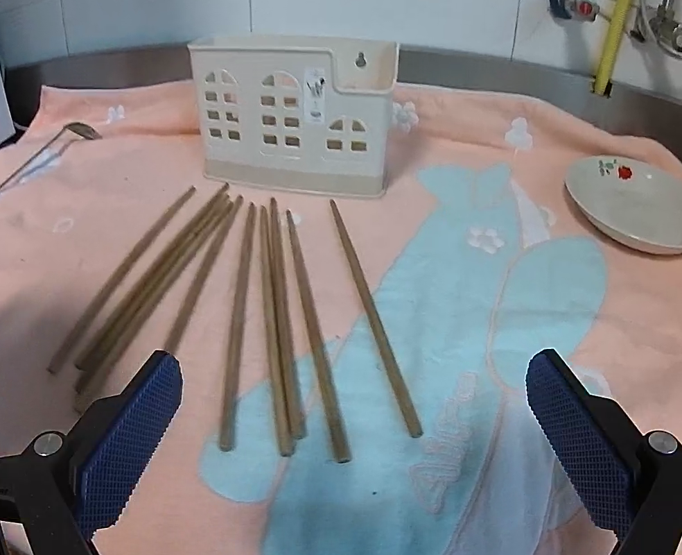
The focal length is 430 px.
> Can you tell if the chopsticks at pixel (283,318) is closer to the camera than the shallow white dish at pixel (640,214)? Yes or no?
Yes
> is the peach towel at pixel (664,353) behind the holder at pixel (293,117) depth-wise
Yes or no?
No
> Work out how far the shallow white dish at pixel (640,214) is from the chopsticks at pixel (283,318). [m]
0.386 m
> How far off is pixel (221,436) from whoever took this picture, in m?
0.220 m
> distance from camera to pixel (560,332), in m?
0.276 m
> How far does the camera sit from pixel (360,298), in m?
0.307 m
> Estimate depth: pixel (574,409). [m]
0.082 m
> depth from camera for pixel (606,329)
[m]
0.274 m
